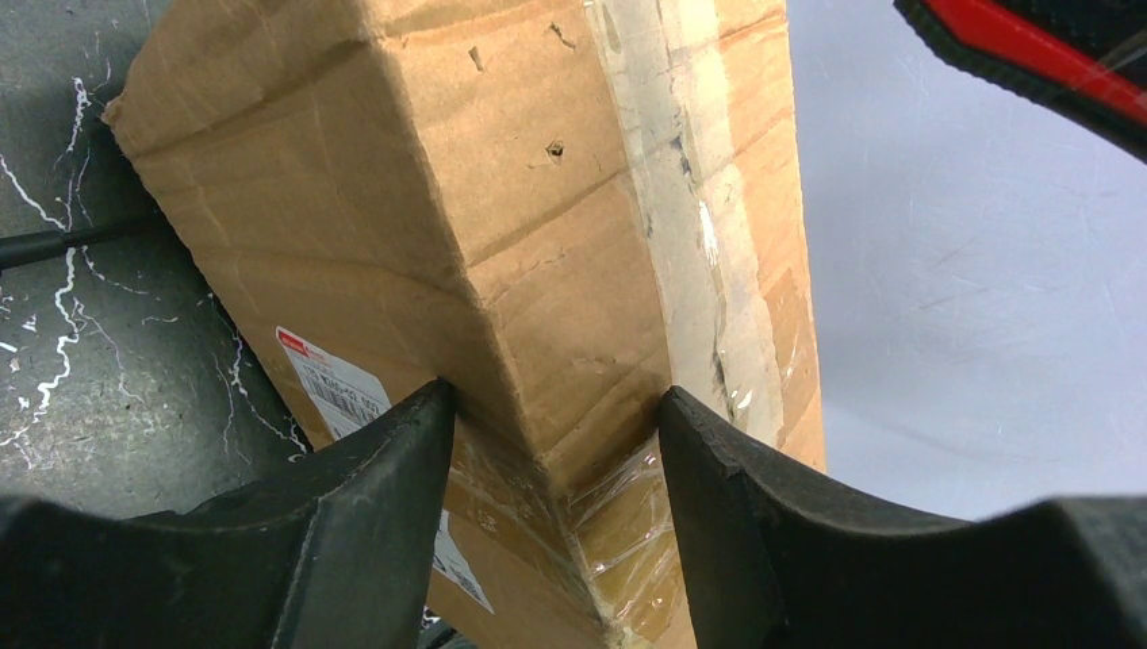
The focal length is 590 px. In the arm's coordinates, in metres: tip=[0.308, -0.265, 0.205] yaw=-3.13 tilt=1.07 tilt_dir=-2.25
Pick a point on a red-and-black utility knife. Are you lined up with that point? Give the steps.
Red-and-black utility knife: at (1057, 50)
Spot straight below the gripper: (553, 399)
Gap right in the image ≈ 0.004 m
Gap up in the image ≈ 0.067 m
Image right, in the arm's axes = (cos(yaw), sin(yaw)) = (cos(-3.13), sin(-3.13)) = (-1.000, -0.012)
Image up, in the arm's axes = (-sin(yaw), cos(yaw)) = (0.012, -1.000)
Move = gap right × image right + gap up × image up = 0.004 × (-1.000, -0.012) + 0.067 × (0.012, -1.000) = (-0.003, -0.067) m
Target = tip + move = (0.308, -0.265) + (-0.003, -0.067) = (0.305, -0.332) m
Length of the move = √((-0.003)² + (-0.067)²) = 0.067 m
Lined up (within 0.02 m)? 0.067 ≥ 0.02, so no
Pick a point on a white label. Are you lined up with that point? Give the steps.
White label: at (344, 388)
Spot straight below the gripper: (553, 399)
Gap right in the image ≈ -0.017 m
Gap up in the image ≈ -0.006 m
Image right, in the arm's axes = (cos(yaw), sin(yaw)) = (cos(-3.13), sin(-3.13)) = (-1.000, -0.012)
Image up, in the arm's axes = (-sin(yaw), cos(yaw)) = (0.012, -1.000)
Move = gap right × image right + gap up × image up = -0.017 × (-1.000, -0.012) + (-0.006) × (0.012, -1.000) = (0.017, 0.006) m
Target = tip + move = (0.308, -0.265) + (0.017, 0.006) = (0.325, -0.259) m
Length of the move = √(0.017² + 0.006²) = 0.018 m
Lined up (within 0.02 m)? 0.018 < 0.02, so yes
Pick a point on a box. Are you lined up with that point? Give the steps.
Box: at (475, 185)
Spot straight below the gripper: (553, 399)
Gap right in the image ≈ -0.043 m
Gap up in the image ≈ 0.049 m
Image right, in the arm's axes = (cos(yaw), sin(yaw)) = (cos(-3.13), sin(-3.13)) = (-1.000, -0.012)
Image up, in the arm's axes = (-sin(yaw), cos(yaw)) = (0.012, -1.000)
Move = gap right × image right + gap up × image up = -0.043 × (-1.000, -0.012) + 0.049 × (0.012, -1.000) = (0.044, -0.048) m
Target = tip + move = (0.308, -0.265) + (0.044, -0.048) = (0.352, -0.313) m
Length of the move = √(0.044² + (-0.048)²) = 0.065 m
Lined up (within 0.02 m)? 0.065 ≥ 0.02, so no
